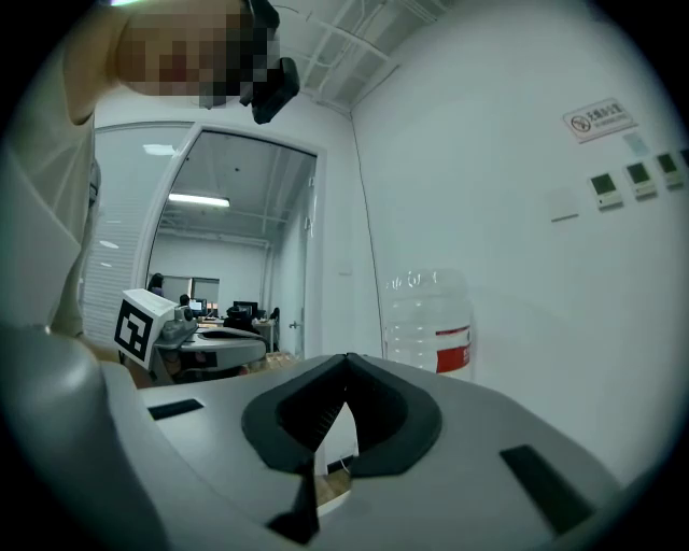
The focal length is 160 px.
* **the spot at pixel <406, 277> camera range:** 16.3in.
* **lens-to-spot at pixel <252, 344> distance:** 6.8in.
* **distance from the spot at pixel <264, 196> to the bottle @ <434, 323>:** 164.3in.
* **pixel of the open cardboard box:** Not in view.
